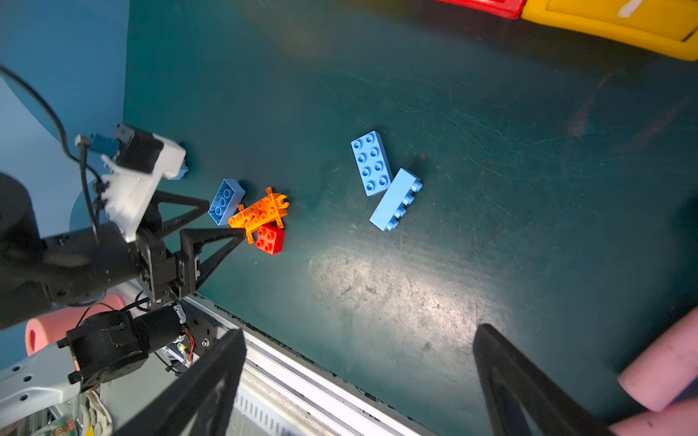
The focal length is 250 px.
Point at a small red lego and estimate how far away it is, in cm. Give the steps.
Pixel: (270, 235)
Opposite edges: (257, 233), (282, 244)
Size in pixels = √((282 - 257)² + (244 - 233)²) = 27 px
Actual size ≈ 3.9 cm
Distance = focal length · actual size / size in pixels = 250 · 3.9 / 27 = 36.1 cm
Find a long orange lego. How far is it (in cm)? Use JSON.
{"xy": [267, 211], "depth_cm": 35.0}
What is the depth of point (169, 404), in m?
0.06
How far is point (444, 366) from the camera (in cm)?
27.2
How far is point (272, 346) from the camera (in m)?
0.37
